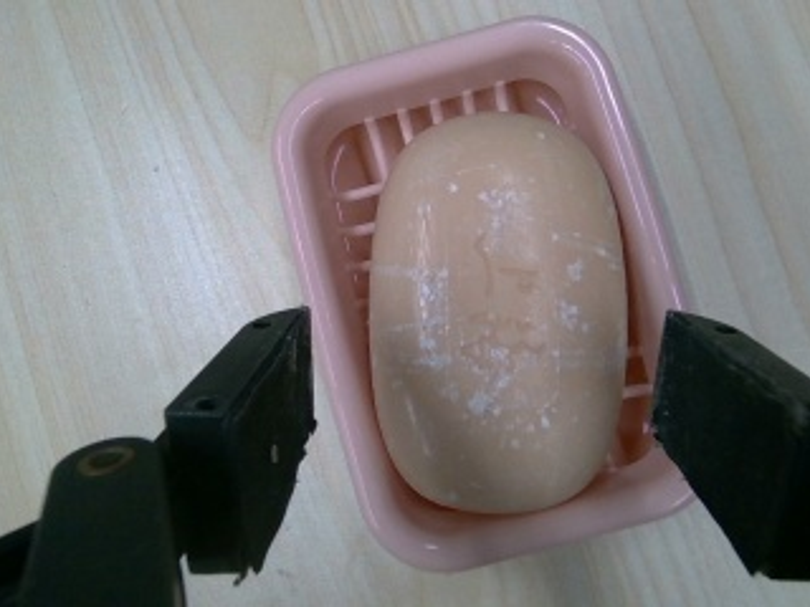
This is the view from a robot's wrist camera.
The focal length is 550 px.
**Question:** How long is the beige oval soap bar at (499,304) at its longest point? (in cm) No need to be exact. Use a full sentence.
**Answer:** The object referred to as the beige oval soap bar at (499,304) is roughly 9 cm long.

